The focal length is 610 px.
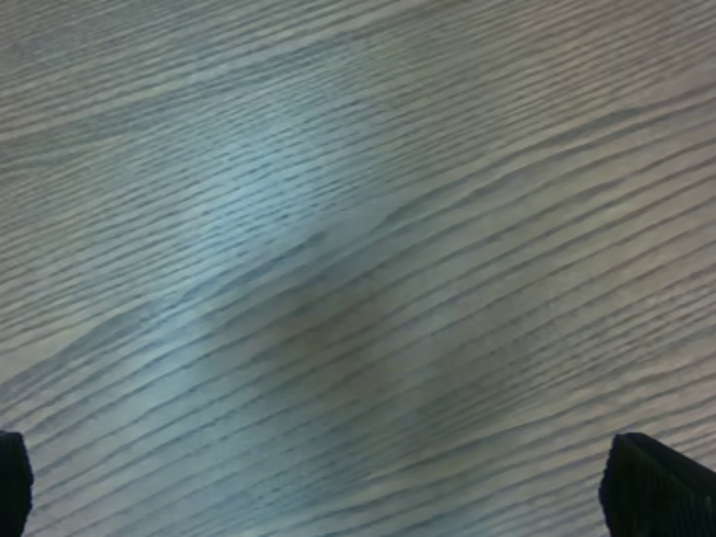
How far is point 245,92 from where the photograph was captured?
0.29 m

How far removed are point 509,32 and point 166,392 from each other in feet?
0.80

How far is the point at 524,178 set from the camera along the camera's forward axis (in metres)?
0.30

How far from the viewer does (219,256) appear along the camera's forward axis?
0.29 metres

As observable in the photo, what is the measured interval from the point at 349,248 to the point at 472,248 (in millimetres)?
60

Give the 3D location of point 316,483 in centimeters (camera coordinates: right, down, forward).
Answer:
(-2.1, 10.4, 29.7)

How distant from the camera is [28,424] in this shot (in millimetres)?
282

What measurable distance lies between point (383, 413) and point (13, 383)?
0.18m

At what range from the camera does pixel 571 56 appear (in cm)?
30.4

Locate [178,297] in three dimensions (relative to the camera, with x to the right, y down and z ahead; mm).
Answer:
(-88, 14, 288)

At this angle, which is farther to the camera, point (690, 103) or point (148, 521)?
point (690, 103)

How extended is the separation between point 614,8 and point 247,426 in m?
0.27

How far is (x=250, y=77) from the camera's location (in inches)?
11.36

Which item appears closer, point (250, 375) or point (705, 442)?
point (250, 375)

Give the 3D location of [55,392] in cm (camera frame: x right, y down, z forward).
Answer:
(-14.7, 6.0, 28.3)

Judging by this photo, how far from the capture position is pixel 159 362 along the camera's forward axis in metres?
0.29

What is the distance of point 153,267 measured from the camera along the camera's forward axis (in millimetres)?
286

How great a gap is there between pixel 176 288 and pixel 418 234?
121 mm

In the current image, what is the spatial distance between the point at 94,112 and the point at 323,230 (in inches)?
4.94

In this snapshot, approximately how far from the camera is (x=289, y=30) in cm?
29.0

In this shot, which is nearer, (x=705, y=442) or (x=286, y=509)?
(x=286, y=509)
